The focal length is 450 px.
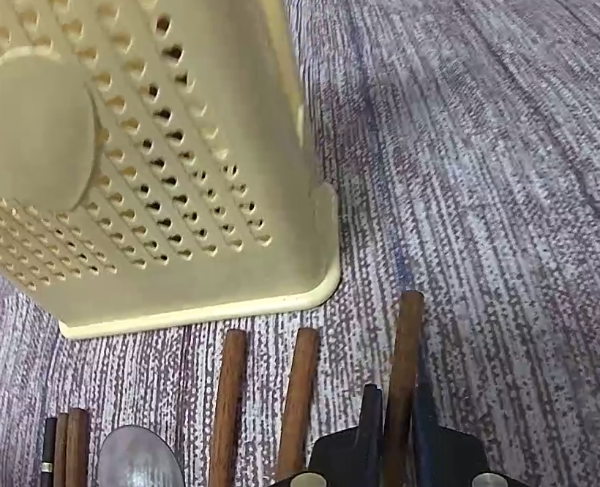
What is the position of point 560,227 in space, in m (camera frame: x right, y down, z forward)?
(0.097, -0.008, 0.149)

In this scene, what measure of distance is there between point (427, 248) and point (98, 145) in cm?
11.6

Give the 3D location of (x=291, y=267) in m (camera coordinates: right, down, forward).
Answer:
(-0.003, 0.008, 0.146)

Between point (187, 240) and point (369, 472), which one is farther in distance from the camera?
point (187, 240)

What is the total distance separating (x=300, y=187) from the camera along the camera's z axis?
128mm

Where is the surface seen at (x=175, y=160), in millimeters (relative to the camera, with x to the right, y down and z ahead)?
(-31, -21, 108)

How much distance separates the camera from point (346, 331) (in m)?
0.15

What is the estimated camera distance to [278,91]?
10.4 cm

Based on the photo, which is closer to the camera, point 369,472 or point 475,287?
point 369,472

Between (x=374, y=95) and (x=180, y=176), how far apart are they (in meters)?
0.15

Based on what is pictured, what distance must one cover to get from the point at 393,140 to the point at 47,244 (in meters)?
0.15

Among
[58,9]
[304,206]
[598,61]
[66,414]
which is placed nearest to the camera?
[58,9]

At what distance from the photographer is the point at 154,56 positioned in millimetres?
84

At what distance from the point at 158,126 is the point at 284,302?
8.1 centimetres

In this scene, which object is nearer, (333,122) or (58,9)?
(58,9)

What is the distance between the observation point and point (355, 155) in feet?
0.67

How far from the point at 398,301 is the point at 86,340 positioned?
13.4cm

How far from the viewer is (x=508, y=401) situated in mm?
117

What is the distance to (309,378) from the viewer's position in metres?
0.14

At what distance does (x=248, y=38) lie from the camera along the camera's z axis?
0.286ft

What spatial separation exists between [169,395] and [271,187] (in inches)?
3.39

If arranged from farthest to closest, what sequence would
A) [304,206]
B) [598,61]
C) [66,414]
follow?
[598,61], [66,414], [304,206]

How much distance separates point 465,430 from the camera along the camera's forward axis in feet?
0.38
